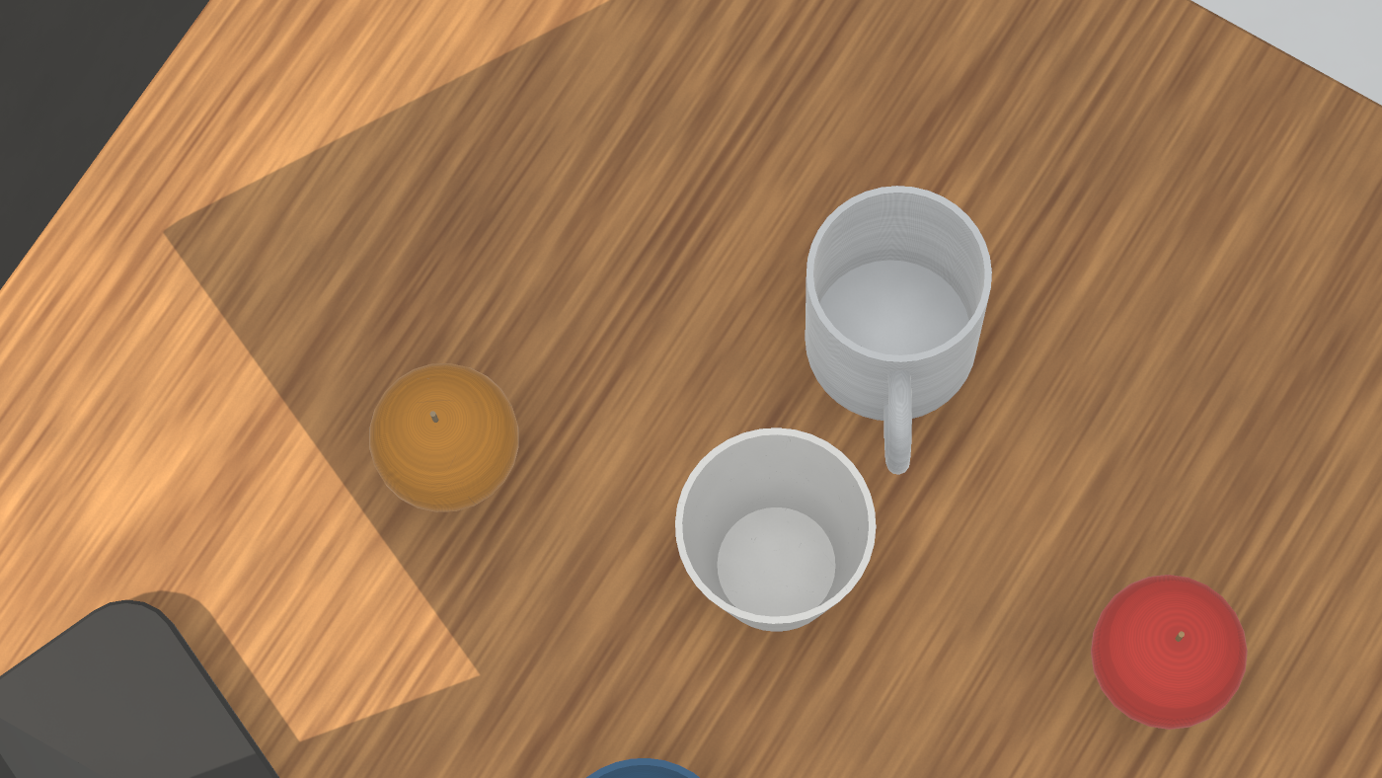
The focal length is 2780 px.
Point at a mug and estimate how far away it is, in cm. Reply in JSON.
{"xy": [896, 303], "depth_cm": 127.8}
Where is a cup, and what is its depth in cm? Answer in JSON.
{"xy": [775, 527], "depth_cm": 125.1}
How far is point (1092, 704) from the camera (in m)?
1.229
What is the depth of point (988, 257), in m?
1.185
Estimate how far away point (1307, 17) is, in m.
2.316
